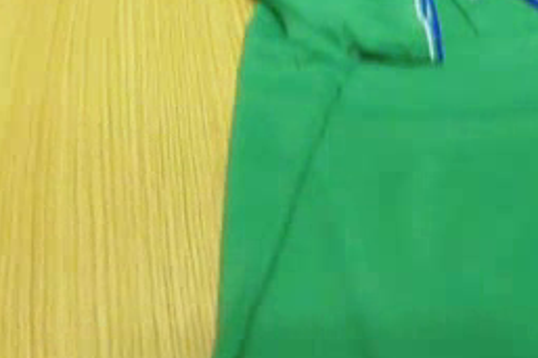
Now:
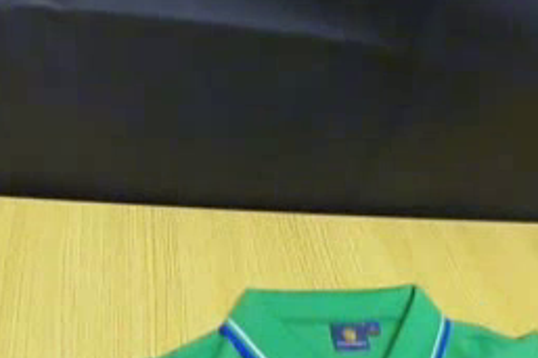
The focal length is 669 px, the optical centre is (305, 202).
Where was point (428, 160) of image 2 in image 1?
out of view
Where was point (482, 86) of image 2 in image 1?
out of view
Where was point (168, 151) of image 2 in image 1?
out of view
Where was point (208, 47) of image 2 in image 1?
out of view
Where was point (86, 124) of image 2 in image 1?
out of view
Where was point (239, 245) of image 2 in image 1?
out of view
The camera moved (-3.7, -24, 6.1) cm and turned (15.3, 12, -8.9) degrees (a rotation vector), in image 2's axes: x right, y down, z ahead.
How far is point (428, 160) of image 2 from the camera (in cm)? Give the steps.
In image 1: out of view, so can't triangulate
Estimated depth: about 58.7 cm
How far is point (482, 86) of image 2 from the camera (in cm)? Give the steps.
In image 1: out of view, so can't triangulate
Estimated depth: about 54.3 cm
